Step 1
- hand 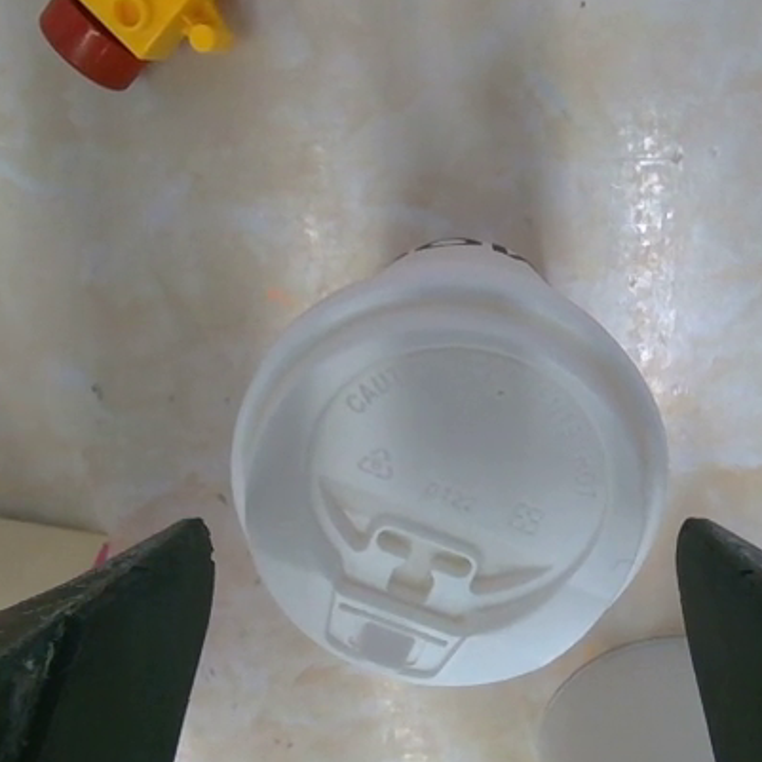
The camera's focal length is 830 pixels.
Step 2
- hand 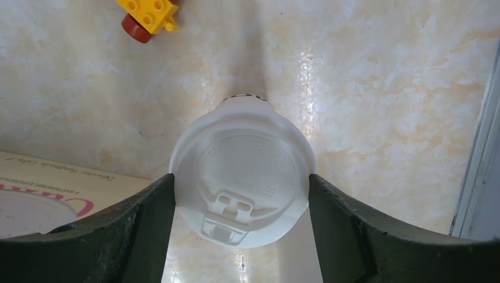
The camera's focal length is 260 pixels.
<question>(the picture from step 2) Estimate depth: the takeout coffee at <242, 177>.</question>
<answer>approx. 14 cm</answer>
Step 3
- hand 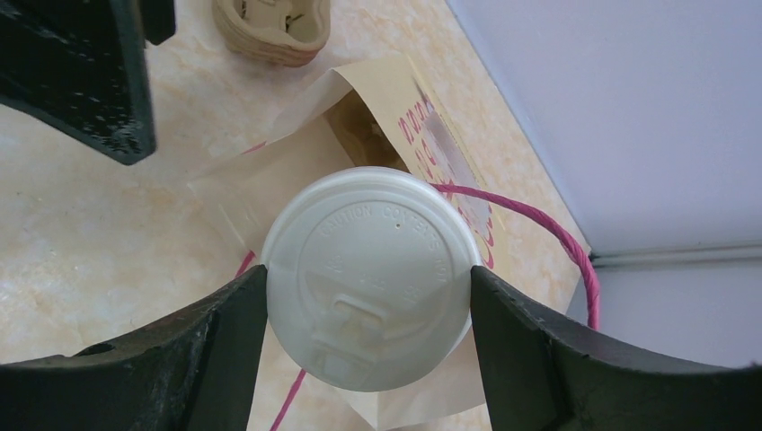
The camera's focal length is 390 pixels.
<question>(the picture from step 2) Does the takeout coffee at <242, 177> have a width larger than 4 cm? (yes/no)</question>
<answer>yes</answer>
